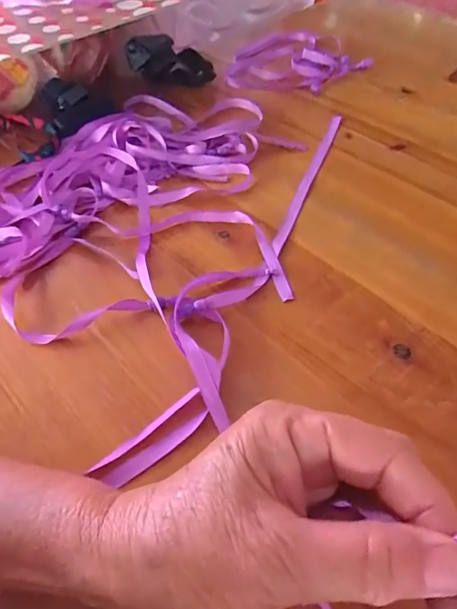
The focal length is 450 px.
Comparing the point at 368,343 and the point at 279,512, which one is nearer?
the point at 279,512

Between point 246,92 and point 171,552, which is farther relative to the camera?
point 246,92

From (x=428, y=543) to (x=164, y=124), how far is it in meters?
0.426

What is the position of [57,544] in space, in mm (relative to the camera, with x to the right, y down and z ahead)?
(-63, 88, 164)

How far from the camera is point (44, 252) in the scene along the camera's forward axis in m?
0.365

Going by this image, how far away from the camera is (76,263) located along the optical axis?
0.366 m

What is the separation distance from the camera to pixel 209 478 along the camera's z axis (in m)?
0.151

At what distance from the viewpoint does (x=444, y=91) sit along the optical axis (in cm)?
51.6

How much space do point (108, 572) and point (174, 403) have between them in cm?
12.7

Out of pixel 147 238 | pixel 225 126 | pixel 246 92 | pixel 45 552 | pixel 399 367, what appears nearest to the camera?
pixel 45 552

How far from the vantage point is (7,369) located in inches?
12.25

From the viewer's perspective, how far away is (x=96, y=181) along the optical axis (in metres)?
0.412

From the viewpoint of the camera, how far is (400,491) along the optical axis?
0.149 m

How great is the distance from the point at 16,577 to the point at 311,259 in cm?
26.8

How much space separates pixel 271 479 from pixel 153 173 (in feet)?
1.117

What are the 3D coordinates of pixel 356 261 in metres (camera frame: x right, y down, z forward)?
(0.097, -0.032, 0.342)

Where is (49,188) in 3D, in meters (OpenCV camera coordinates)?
(-0.161, -0.105, 0.404)

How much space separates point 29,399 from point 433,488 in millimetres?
246

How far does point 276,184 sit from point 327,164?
52 millimetres

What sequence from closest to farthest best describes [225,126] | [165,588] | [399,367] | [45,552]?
1. [165,588]
2. [45,552]
3. [399,367]
4. [225,126]

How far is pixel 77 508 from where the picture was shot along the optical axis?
0.554ft

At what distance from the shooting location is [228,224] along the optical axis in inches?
14.77

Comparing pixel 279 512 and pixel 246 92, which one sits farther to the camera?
pixel 246 92
